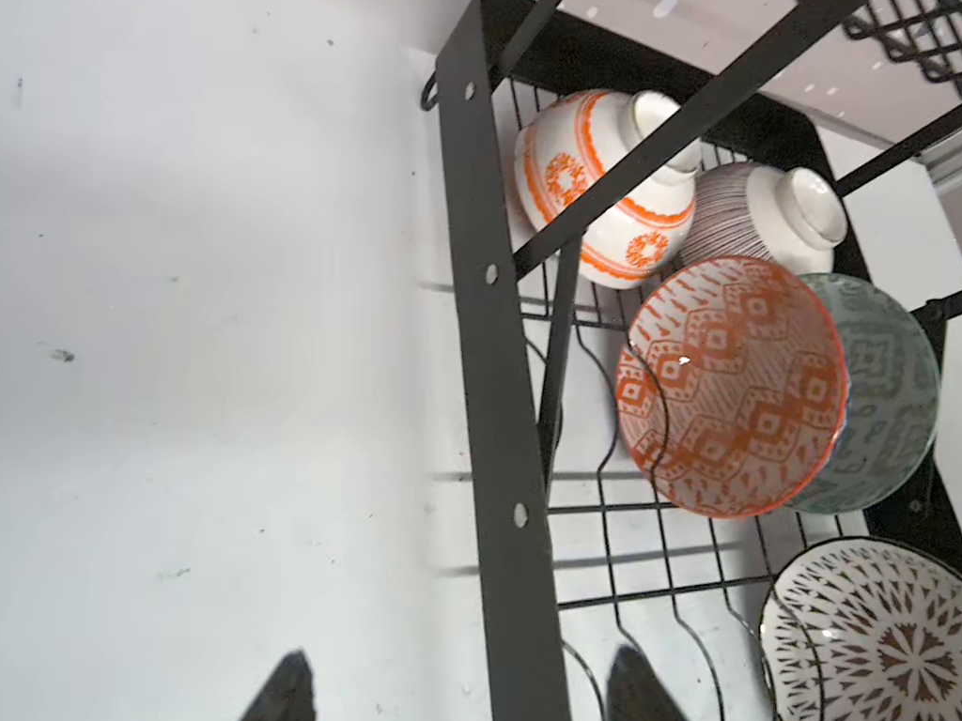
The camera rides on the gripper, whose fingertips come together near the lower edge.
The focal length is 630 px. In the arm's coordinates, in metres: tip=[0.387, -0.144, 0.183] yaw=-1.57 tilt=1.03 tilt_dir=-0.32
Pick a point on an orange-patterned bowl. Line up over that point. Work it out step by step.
Orange-patterned bowl: pixel (734, 381)
Where the gripper would land: (229, 675)
Offset right in the image ≈ 0.231 m
Offset up in the image ≈ 0.127 m
Image right, in the arm's axes = (cos(yaw), sin(yaw)) = (cos(-1.57), sin(-1.57)) = (0.001, -1.000)
Image up, in the arm's axes = (-sin(yaw), cos(yaw)) = (1.000, 0.001)
Move = offset right · image right + offset up · image up = 0.231 · (0.001, -1.000) + 0.127 · (1.000, 0.001) = (0.127, -0.231) m
New position = tip + move = (0.387, -0.144) + (0.127, -0.231) = (0.514, -0.375) m
Distance to move = √(0.127² + (-0.231)²) = 0.264 m
Lined up already (within 0.02 m)? 0.264 ≥ 0.02, so no
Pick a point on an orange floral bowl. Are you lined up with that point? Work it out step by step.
Orange floral bowl: pixel (583, 134)
Where the gripper would land: (229, 675)
Offset right in the image ≈ 0.127 m
Offset up in the image ≈ 0.229 m
Image right, in the arm's axes = (cos(yaw), sin(yaw)) = (cos(-1.57), sin(-1.57)) = (0.001, -1.000)
Image up, in the arm's axes = (-sin(yaw), cos(yaw)) = (1.000, 0.001)
Move = offset right · image right + offset up · image up = 0.127 · (0.001, -1.000) + 0.229 · (1.000, 0.001) = (0.229, -0.127) m
New position = tip + move = (0.387, -0.144) + (0.229, -0.127) = (0.616, -0.271) m
Distance to move = √(0.229² + (-0.127)²) = 0.262 m
Lined up (within 0.02 m)? 0.262 ≥ 0.02, so no
